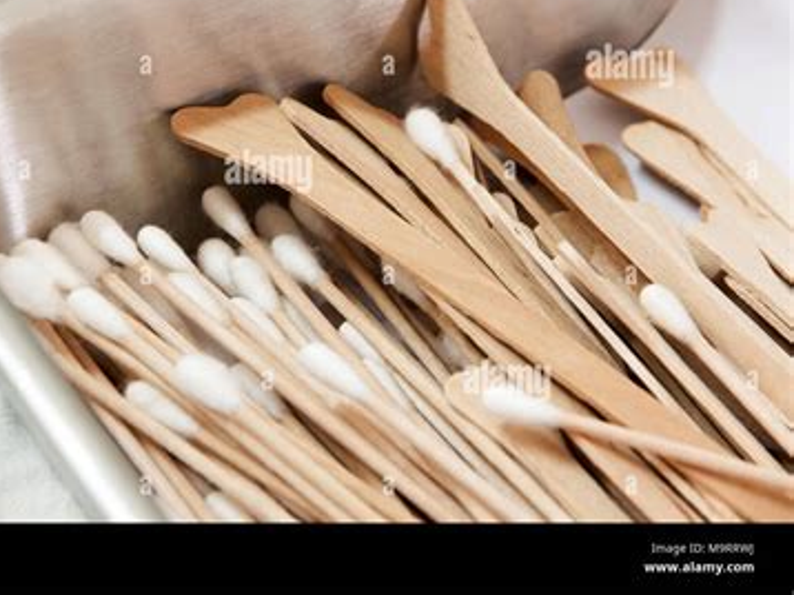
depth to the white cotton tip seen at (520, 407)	38.0 centimetres
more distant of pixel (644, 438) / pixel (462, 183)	pixel (462, 183)
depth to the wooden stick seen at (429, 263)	41.7 centimetres
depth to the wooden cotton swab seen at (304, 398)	39.0 centimetres
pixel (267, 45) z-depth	45.0 centimetres
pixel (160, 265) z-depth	42.3 centimetres
